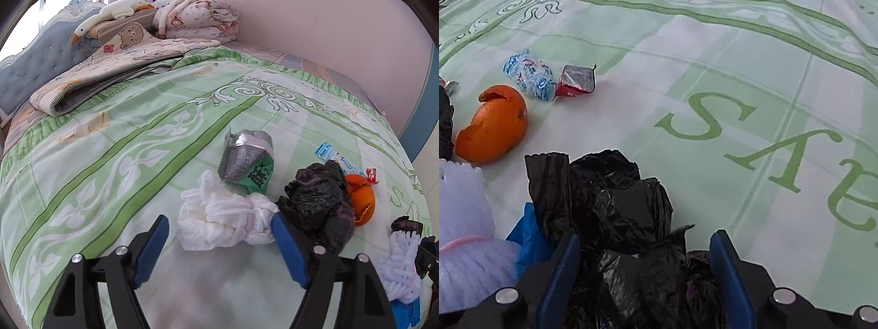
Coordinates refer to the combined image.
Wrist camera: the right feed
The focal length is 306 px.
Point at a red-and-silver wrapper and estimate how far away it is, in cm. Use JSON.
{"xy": [577, 81], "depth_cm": 21.0}
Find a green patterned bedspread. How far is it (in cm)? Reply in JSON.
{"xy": [744, 45], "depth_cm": 25.0}
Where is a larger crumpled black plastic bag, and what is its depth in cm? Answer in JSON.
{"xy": [633, 274], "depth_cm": 9.9}
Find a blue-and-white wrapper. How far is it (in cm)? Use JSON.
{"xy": [528, 77], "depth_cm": 23.2}
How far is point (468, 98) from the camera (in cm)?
25.2
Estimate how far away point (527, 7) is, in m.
0.376
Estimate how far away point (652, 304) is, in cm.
9.0
